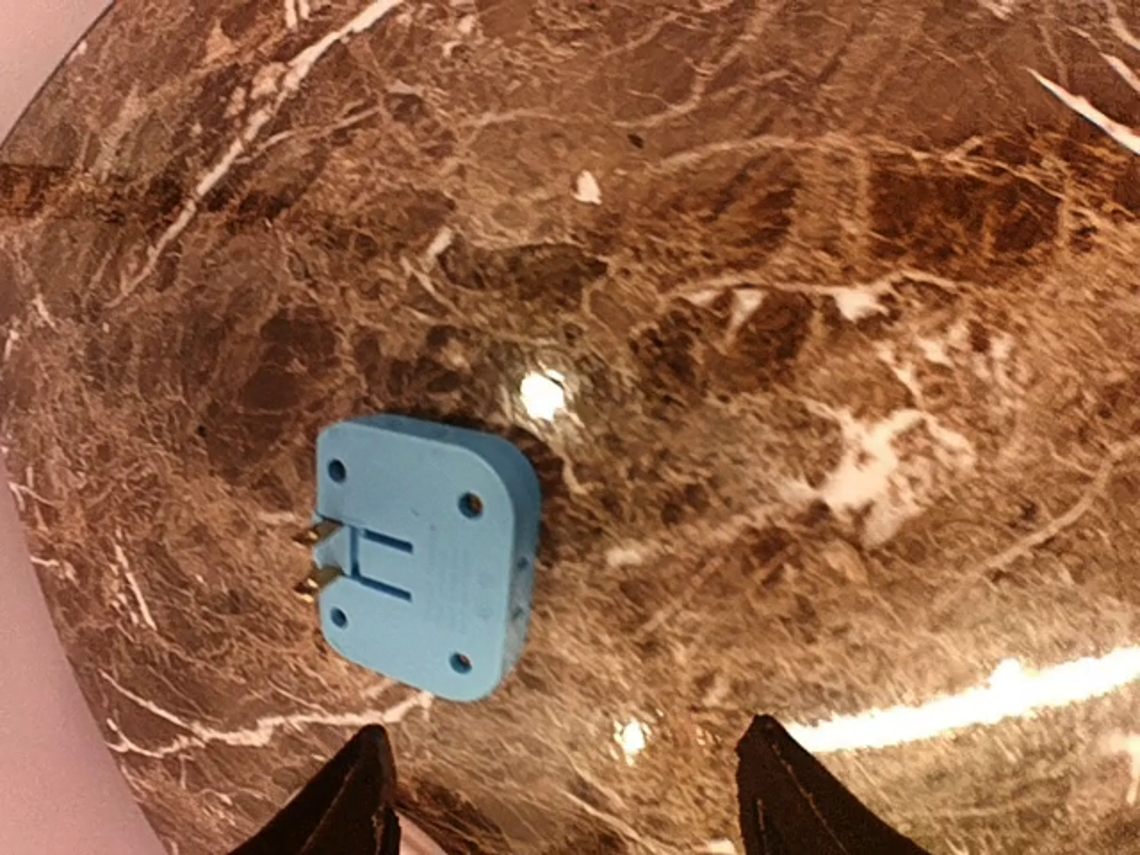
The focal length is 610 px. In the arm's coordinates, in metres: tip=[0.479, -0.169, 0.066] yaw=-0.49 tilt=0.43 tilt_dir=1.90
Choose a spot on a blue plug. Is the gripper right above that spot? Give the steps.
Blue plug: at (433, 503)
Going straight down, the gripper lands at: (632, 634)
Offset right in the image ≈ -0.039 m
Offset up in the image ≈ 0.033 m
Image right, in the arm's axes = (cos(yaw), sin(yaw)) = (cos(-0.49), sin(-0.49)) = (0.882, -0.471)
Image up, in the arm's axes = (-sin(yaw), cos(yaw)) = (0.471, 0.882)
Move = offset right × image right + offset up × image up = -0.039 × (0.882, -0.471) + 0.033 × (0.471, 0.882) = (-0.019, 0.047) m
New position = tip + move = (0.479, -0.169) + (-0.019, 0.047) = (0.460, -0.122) m
Length of the move = √((-0.019)² + 0.047²) = 0.051 m
Lined up (within 0.02 m)? 0.051 ≥ 0.02, so no
